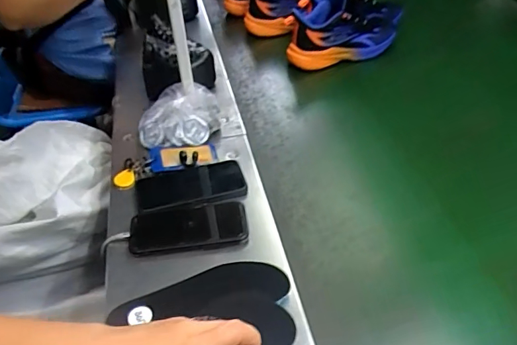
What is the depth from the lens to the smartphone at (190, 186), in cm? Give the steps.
Opposite edges: (135, 194), (244, 178)
Physical span parallel to the image plane: about 17.0 cm
Span in pixels = sqrt((244 - 135)^2 + (194 - 178)^2) = 110 px
Focal length: about 460 px
Depth = focal length * physical span / span in pixels = 460 * 17.0 / 110 = 71.1 cm
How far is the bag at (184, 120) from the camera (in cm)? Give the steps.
Opposite edges: (138, 123), (220, 123)
Physical span parallel to the image plane: about 14.4 cm
Span in pixels = 220 - 138 = 82 px
Depth = focal length * physical span / span in pixels = 460 * 14.4 / 82 = 80.8 cm
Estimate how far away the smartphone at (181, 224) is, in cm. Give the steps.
Opposite edges: (128, 237), (247, 222)
Physical span parallel to the image plane: about 16.7 cm
Span in pixels = sqrt((247 - 128)^2 + (237 - 222)^2) = 120 px
Depth = focal length * physical span / span in pixels = 460 * 16.7 / 120 = 64.0 cm
